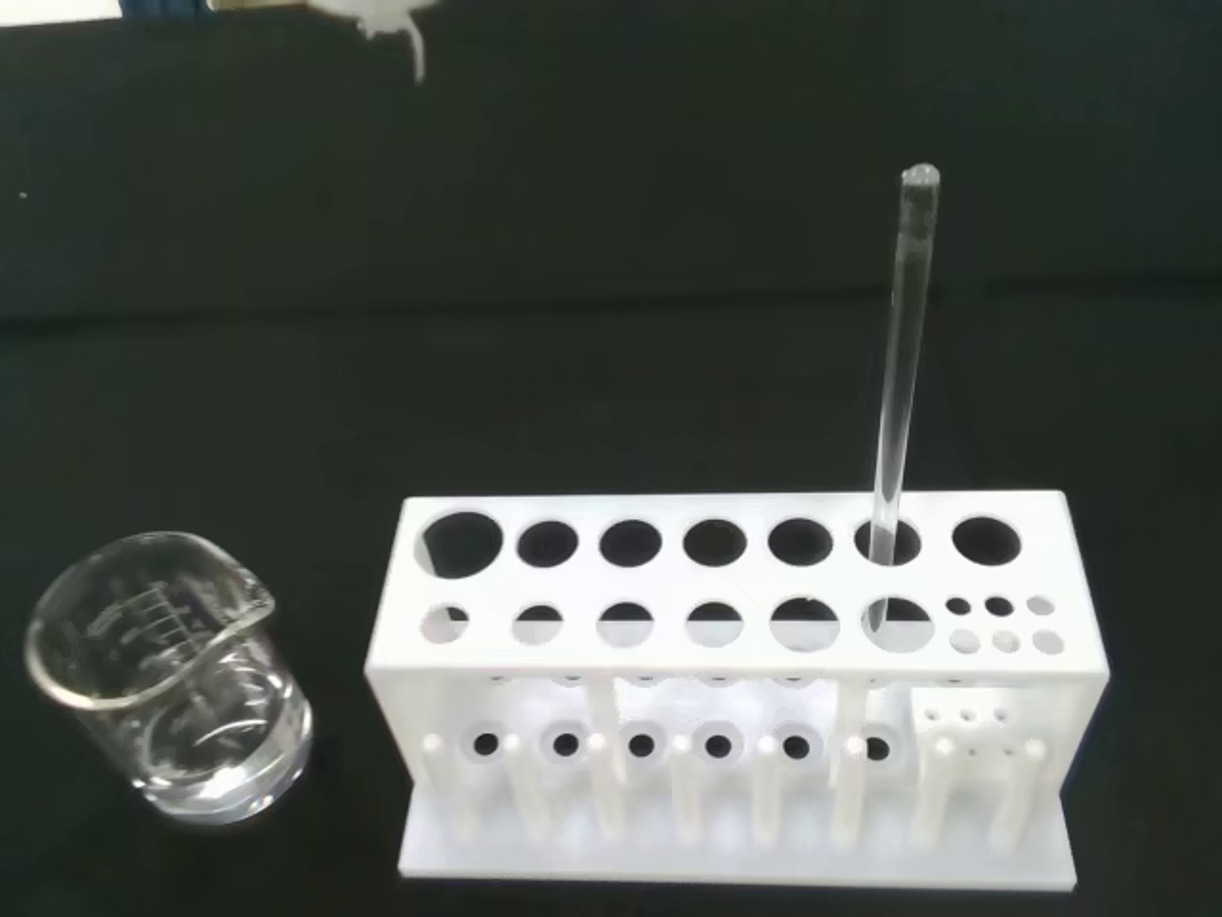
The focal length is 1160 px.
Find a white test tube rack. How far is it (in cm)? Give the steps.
Position in the image: (736, 669)
Edge pixels: (373, 690), (1104, 690)
Span in pixels = 1104 - 373 = 731 px
Physical span ~ 22.7 cm
Depth = focal length * physical span / span in pixels = 1160 * 22.7 / 731 = 36.0 cm
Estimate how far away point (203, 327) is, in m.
0.624
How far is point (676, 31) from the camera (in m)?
0.787
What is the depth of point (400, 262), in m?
0.648
